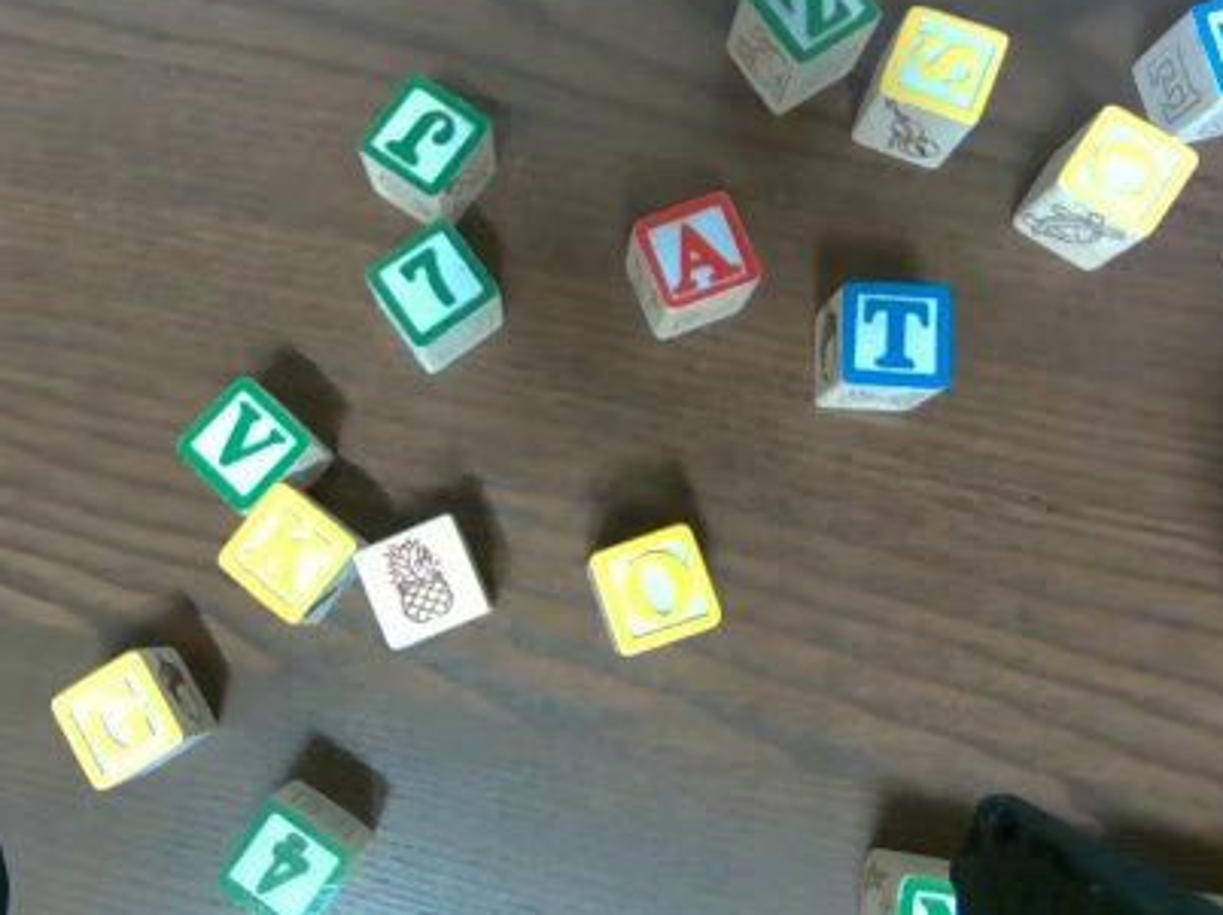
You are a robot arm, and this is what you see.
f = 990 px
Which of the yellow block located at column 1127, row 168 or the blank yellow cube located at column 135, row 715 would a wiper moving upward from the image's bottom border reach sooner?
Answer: the blank yellow cube
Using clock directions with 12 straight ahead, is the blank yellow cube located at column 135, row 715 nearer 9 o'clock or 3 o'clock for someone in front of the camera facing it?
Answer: 3 o'clock
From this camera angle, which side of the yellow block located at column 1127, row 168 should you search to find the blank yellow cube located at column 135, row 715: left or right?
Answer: left
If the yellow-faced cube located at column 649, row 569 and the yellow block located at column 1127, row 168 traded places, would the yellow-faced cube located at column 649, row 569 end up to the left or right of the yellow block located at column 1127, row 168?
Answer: right
